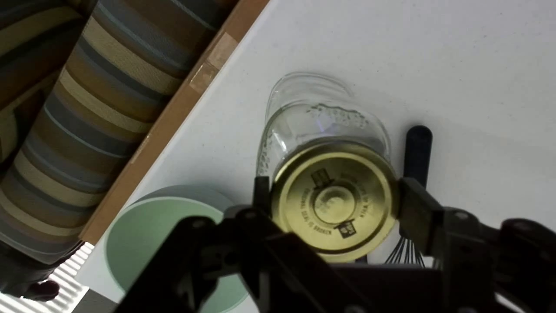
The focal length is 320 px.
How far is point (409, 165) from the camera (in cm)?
32.0
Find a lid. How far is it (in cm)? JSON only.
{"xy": [335, 186], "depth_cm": 15.7}
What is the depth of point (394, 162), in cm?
34.1
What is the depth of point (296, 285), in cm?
8.1
